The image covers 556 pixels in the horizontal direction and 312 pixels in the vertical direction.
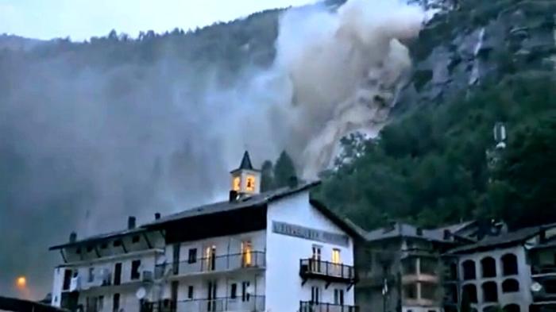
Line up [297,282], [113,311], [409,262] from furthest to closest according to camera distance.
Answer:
[409,262]
[113,311]
[297,282]

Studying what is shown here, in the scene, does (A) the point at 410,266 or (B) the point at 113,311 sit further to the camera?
(A) the point at 410,266

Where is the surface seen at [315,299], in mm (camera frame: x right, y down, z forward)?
(2343, 8927, 45781)

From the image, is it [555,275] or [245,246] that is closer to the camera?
[245,246]

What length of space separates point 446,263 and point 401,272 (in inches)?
191

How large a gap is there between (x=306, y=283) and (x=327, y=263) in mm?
2208

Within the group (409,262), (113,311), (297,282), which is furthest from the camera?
(409,262)

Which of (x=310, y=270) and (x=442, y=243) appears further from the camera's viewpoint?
(x=442, y=243)

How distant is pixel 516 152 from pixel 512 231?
1053cm

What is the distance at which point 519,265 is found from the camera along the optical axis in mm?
61969

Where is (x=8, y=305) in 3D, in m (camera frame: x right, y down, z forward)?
(-4.13, 2.28, 11.28)

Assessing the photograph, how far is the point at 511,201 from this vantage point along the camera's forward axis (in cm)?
7494

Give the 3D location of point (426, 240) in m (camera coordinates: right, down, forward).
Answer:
(13.88, 7.92, 68.69)

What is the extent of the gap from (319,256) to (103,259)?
1839cm

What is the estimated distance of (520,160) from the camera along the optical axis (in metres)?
76.2

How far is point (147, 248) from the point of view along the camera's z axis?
52.1 metres

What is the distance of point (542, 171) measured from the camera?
73812 mm

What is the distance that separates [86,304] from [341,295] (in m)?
20.6

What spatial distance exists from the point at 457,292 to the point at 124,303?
103 feet

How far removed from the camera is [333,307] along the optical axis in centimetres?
4634

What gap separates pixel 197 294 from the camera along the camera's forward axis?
47.1m

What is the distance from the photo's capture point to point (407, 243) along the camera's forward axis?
6781 cm

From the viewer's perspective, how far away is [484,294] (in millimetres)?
65438
